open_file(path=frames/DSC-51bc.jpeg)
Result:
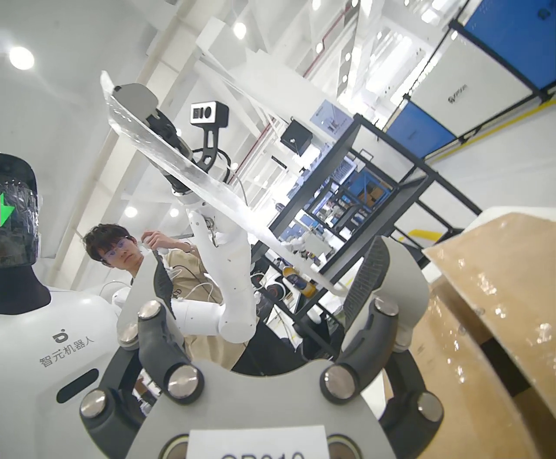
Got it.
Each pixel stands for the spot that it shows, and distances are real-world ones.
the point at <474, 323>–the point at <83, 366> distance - 58.3cm
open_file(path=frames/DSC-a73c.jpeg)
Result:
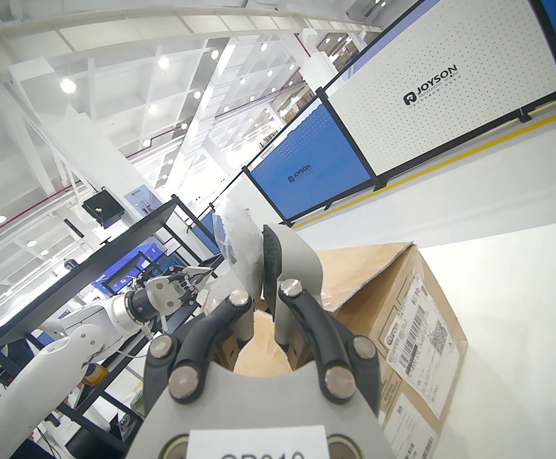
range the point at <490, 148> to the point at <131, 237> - 237.6cm
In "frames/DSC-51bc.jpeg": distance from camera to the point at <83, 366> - 32.2cm
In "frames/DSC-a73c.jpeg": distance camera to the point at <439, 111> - 161.2cm
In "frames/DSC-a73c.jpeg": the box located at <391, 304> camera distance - 17.2cm
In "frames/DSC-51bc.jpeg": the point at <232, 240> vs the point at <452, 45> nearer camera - the point at <232, 240>
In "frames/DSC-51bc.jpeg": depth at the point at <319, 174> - 88.5cm
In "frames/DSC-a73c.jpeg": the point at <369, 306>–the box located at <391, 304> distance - 1.7cm
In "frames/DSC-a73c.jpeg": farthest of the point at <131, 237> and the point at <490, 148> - the point at <490, 148>
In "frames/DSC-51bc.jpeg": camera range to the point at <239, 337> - 55.7cm
